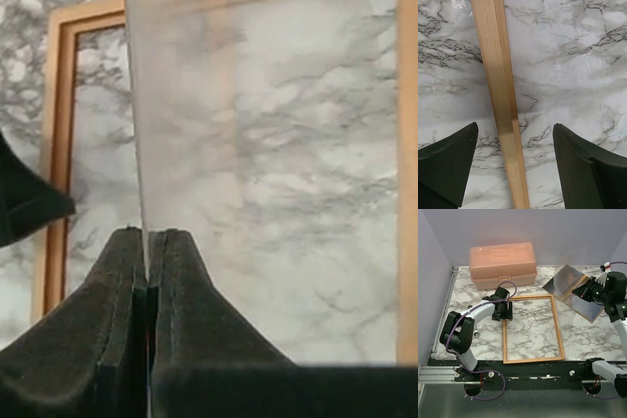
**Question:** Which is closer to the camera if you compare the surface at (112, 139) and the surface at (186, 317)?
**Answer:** the surface at (186, 317)

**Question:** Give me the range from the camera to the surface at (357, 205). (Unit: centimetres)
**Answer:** approximately 44.5 cm

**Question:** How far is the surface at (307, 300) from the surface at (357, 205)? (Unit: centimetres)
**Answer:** approximately 7.4 cm

